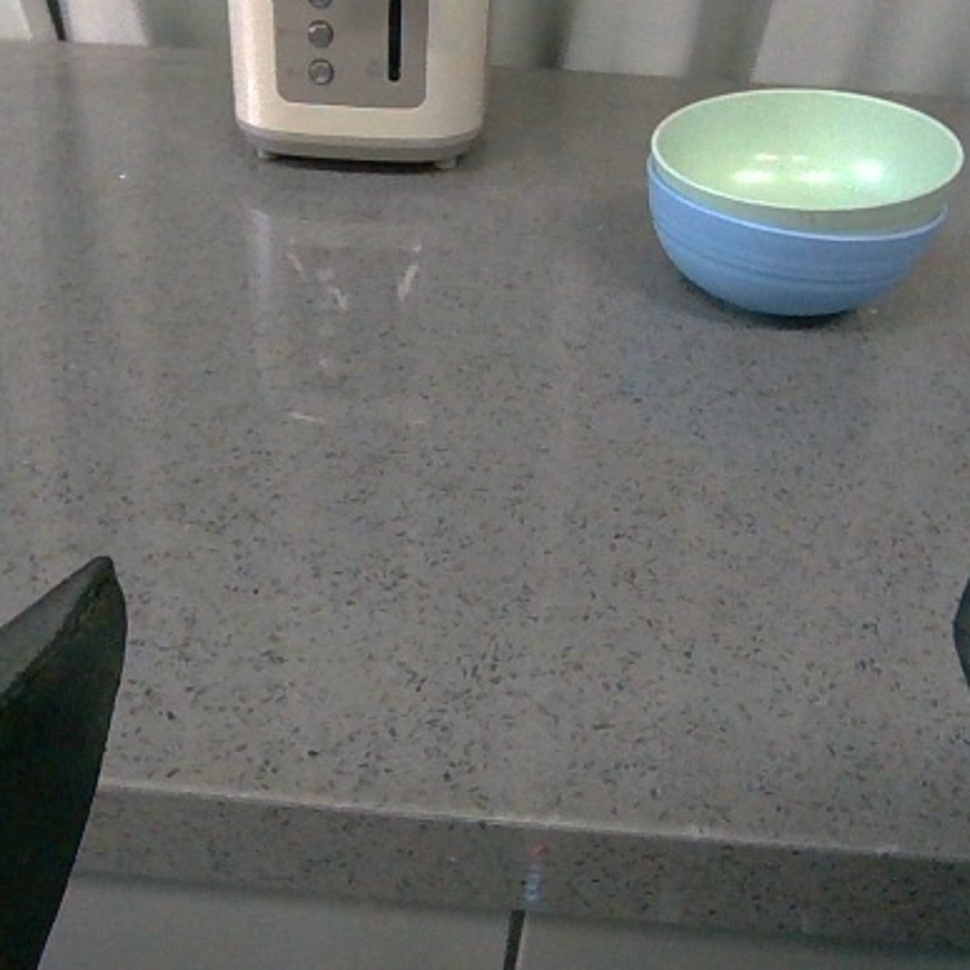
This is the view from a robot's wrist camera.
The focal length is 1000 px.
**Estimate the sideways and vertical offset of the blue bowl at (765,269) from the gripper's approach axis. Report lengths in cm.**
Go 12.9 centimeters right and 9.9 centimeters down.

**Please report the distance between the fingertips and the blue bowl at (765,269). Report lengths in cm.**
About 35.1 centimeters straight-line.

